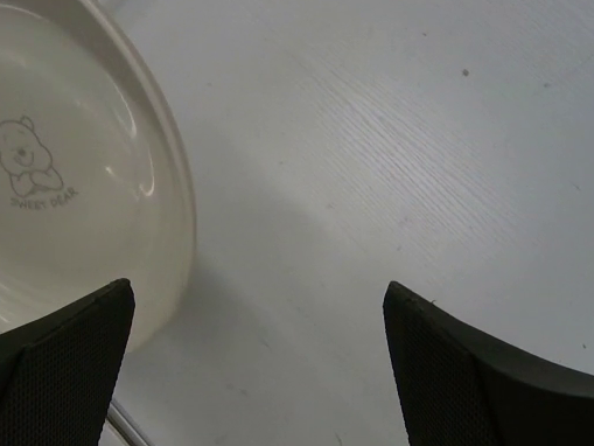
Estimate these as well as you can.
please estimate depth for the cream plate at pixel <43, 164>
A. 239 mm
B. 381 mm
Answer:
A
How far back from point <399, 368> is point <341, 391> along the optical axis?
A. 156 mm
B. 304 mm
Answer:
B
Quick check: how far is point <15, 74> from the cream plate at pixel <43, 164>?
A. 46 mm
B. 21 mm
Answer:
A
